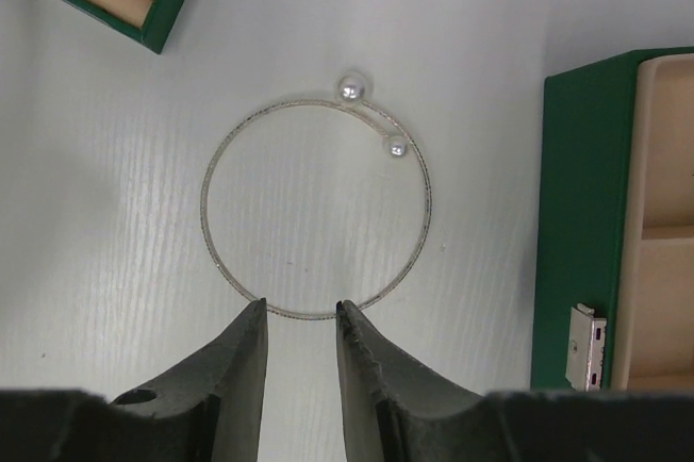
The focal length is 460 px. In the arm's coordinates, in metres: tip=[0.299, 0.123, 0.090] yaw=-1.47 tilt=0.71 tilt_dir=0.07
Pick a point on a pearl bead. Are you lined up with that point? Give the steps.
Pearl bead: pixel (396, 144)
Going straight down, the gripper lands at: (299, 261)
Error right in the picture ≈ 0.046 m
Error up in the picture ≈ 0.057 m
Picture right, in the arm's axes = (cos(yaw), sin(yaw)) = (cos(-1.47), sin(-1.47)) = (0.101, -0.995)
Picture up, in the arm's axes = (-sin(yaw), cos(yaw)) = (0.995, 0.101)
Move = error right × picture right + error up × picture up = 0.046 × (0.101, -0.995) + 0.057 × (0.995, 0.101) = (0.061, -0.040) m
Target = tip + move = (0.299, 0.123) + (0.061, -0.040) = (0.360, 0.083) m
Distance to move = √(0.061² + (-0.040)²) = 0.073 m
Lined up (within 0.02 m)? 0.073 ≥ 0.02, so no
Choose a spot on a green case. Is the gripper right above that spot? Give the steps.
Green case: pixel (588, 100)
Going straight down, the gripper lands at: (299, 261)
Error right in the picture ≈ 0.116 m
Error up in the picture ≈ 0.072 m
Picture right, in the arm's axes = (cos(yaw), sin(yaw)) = (cos(-1.47), sin(-1.47)) = (0.101, -0.995)
Picture up, in the arm's axes = (-sin(yaw), cos(yaw)) = (0.995, 0.101)
Move = error right × picture right + error up × picture up = 0.116 × (0.101, -0.995) + 0.072 × (0.995, 0.101) = (0.083, -0.108) m
Target = tip + move = (0.299, 0.123) + (0.083, -0.108) = (0.382, 0.015) m
Distance to move = √(0.083² + (-0.108)²) = 0.136 m
Lined up (within 0.02 m)? 0.136 ≥ 0.02, so no
